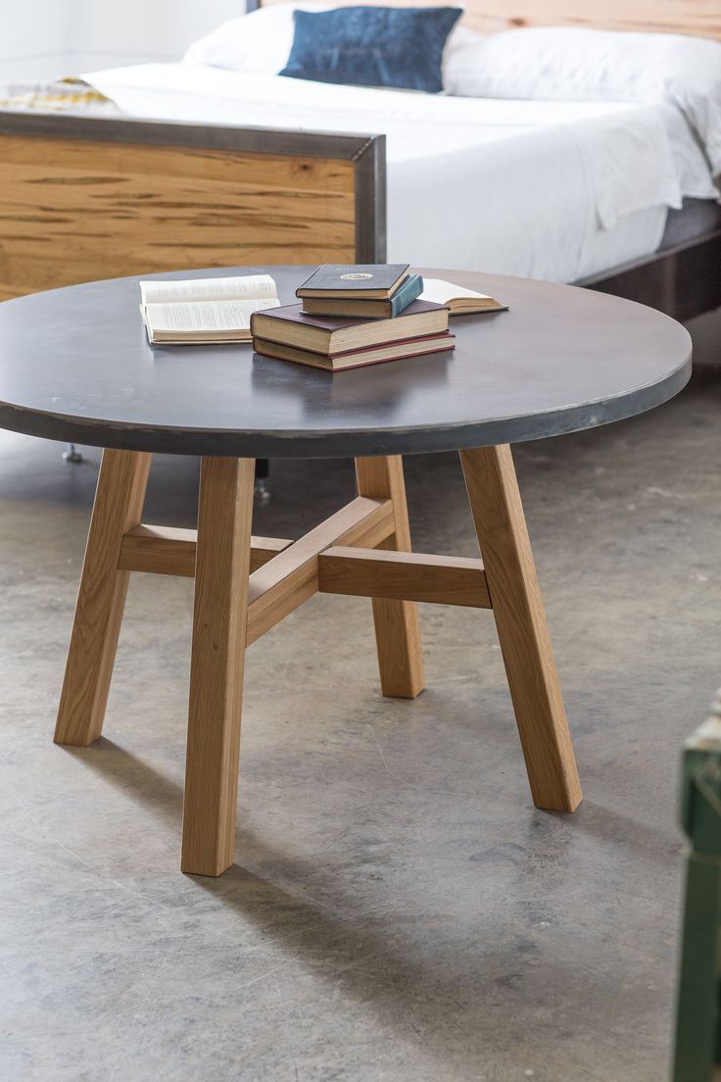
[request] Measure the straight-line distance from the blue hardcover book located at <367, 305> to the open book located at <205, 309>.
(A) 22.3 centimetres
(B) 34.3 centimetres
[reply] (B) 34.3 centimetres
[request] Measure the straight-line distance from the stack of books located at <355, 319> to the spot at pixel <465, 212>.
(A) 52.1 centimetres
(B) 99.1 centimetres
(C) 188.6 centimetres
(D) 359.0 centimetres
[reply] (C) 188.6 centimetres
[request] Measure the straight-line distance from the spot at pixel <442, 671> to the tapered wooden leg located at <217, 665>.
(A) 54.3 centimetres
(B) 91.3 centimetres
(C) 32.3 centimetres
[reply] (B) 91.3 centimetres
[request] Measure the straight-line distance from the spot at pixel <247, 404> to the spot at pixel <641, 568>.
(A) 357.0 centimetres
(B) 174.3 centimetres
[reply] (B) 174.3 centimetres
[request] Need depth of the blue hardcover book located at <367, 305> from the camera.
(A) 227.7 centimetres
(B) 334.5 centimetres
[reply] (B) 334.5 centimetres
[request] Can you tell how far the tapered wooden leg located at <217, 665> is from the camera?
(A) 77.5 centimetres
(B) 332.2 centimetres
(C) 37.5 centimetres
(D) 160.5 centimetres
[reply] (B) 332.2 centimetres
